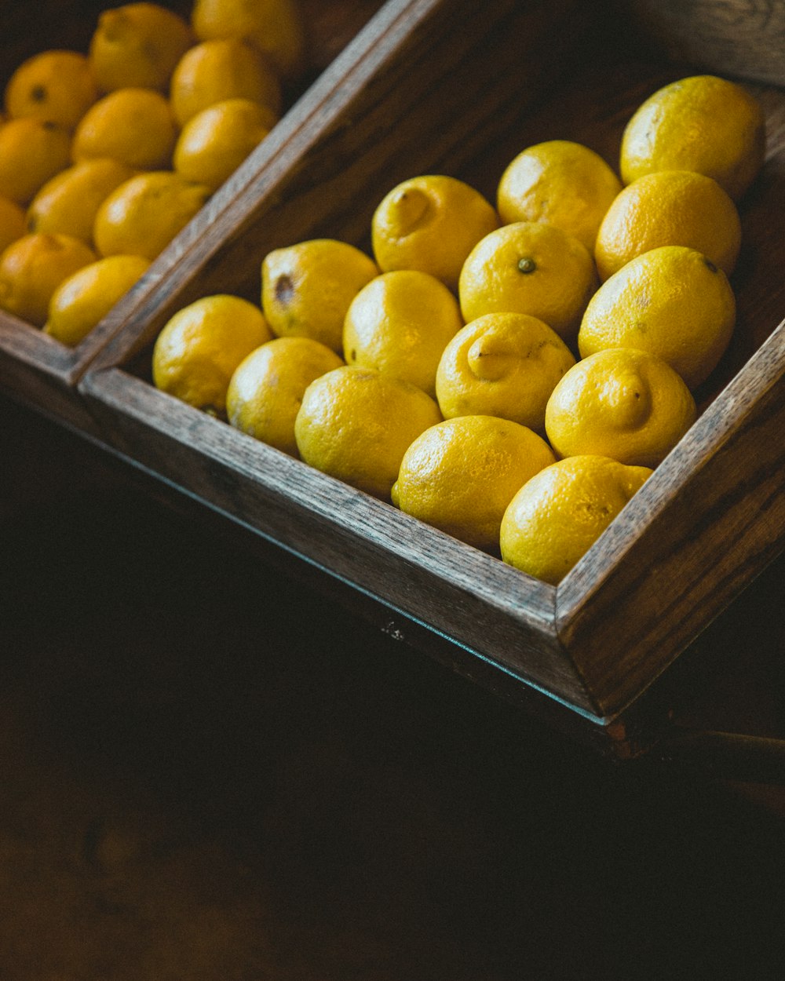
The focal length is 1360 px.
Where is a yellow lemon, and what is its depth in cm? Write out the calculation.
Location: (468, 475)
Opposite edges: (401, 509), (541, 439)
Size in pixels = sqrt((541 - 401)^2 + (509 - 439)^2) = 157 px
Actual size: about 7.2 cm
Depth = focal length * actual size / size in pixels = 1360 * 7.2 / 157 = 62.4 cm
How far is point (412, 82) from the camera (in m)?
0.83
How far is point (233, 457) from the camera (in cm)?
68.7
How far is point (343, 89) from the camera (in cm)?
83.2
